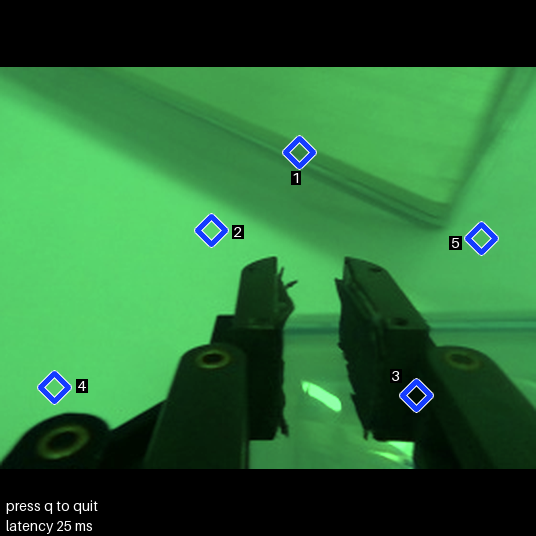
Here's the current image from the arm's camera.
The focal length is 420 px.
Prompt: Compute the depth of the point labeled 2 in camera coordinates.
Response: roughly 21.6 centimeters

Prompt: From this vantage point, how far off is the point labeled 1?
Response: roughly 22.6 centimeters

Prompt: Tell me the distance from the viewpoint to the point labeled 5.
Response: roughly 19.6 centimeters

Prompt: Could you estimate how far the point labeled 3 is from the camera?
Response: roughly 7.4 centimeters

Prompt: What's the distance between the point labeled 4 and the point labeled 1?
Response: roughly 16.4 centimeters

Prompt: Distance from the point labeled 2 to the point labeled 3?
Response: roughly 15.8 centimeters

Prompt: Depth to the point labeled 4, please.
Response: roughly 17.9 centimeters

